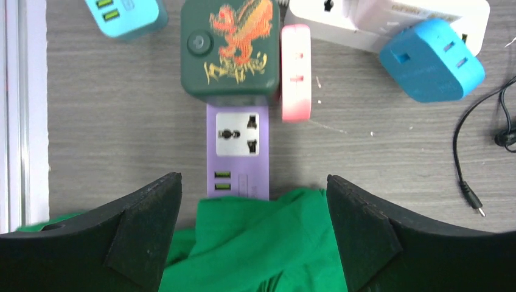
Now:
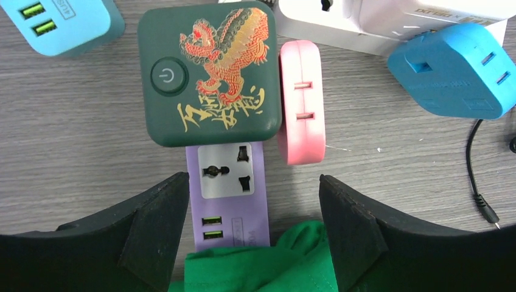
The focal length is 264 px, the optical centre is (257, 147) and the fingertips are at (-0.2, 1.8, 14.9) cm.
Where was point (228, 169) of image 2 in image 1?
[239, 133]
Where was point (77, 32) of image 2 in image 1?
[134, 19]
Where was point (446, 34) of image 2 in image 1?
[417, 27]
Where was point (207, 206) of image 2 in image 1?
[219, 163]
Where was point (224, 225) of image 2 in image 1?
[232, 180]
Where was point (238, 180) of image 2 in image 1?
[247, 143]
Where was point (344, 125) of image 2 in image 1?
[341, 110]
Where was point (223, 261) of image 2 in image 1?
[228, 207]
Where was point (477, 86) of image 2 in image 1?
[442, 69]
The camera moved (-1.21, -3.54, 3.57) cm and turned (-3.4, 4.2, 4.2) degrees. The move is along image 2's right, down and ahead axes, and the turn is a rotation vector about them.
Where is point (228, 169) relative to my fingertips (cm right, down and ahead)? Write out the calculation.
In image 1: (239, 133)
Lens distortion: small
Corrected for the turn = (239, 133) rotated by (3.4, -4.2, -4.2) degrees = (218, 119)
Disparity in y = 119 − 169 = -50 px
Pixels from centre = 119 − 147 = -28 px
Depth = (focal length × move down − pixels from centre × move ahead) ÷ disparity = (264 × (-3.54) − (-28) × 3.57) ÷ (-50) = (-934.56 − (-99.96)) ÷ (-50) = -834.6 ÷ (-50) = 16.7 cm
Right of the camera = (x − centre x) × depth ÷ focal length = (228 − 257) × 16.7 ÷ 264 = -1.8 cm
Down from the camera = (y − centre y) × depth ÷ focal length = (169 − 147) × 16.7 ÷ 264 = 1.4 cm
From the fingertips = (right, down, depth) − fingertips = (-1.8, 1.4, 16.7) − (-0.2, 1.8, 14.9) = (-1.6, -0.4, 1.8) cm
Between the fingers? maybe
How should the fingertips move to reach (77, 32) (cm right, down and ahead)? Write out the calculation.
In image 1: (134, 19)
Lens distortion: small
Corrected for the turn = (134, 19) rotated by (3.4, -4.2, -4.2) degrees = (95, 4)
Disparity in y = 4 − 32 = -28 px
Pixels from centre = 4 − 147 = -143 px
Depth = (focal length × move down − pixels from centre × move ahead) ÷ disparity = (264 × (-3.54) − (-143) × 3.57) ÷ (-28) = (-934.56 − (-510.51)) ÷ (-28) = -424.05 ÷ (-28) = 15.1 cm
Right of the camera ≈ -10.5 cm
Down from the camera ≈ -6.7 cm
From the fingertips = (right, down, depth) − fingertips = (-10.5, -6.7, 15.1) − (-0.2, 1.8, 14.9) = (-10.3, -8.5, 0.2) cm
Between the fingers? no
